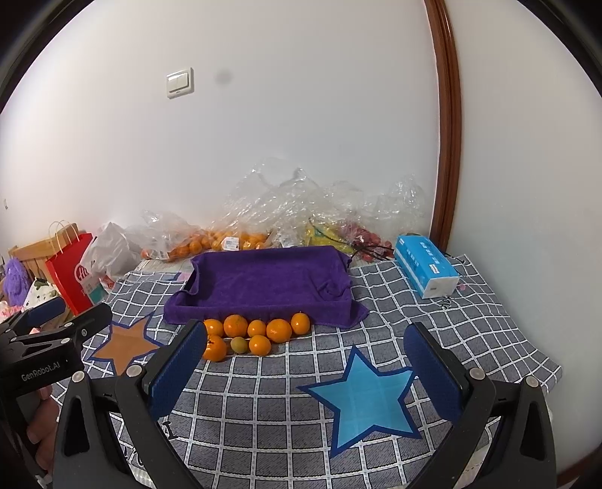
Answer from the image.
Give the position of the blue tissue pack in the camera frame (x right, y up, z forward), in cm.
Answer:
[24.2, -3.4, 39.9]
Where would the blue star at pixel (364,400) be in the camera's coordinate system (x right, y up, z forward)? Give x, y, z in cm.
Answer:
[7.8, -19.0, 25.8]
